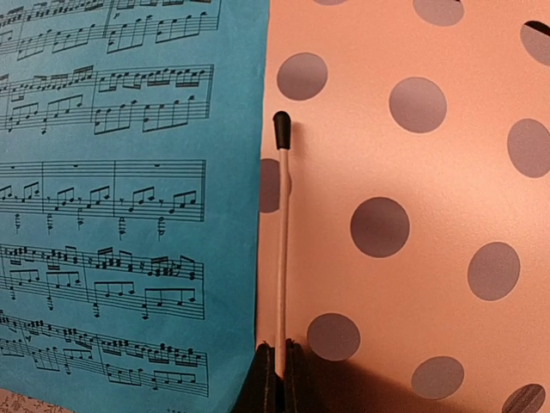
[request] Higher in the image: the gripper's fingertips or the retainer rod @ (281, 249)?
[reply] the retainer rod @ (281, 249)
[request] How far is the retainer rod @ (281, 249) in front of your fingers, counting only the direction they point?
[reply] 1.6 cm
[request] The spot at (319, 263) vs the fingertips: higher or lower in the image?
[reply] higher
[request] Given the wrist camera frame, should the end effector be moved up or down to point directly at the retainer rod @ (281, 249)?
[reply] up
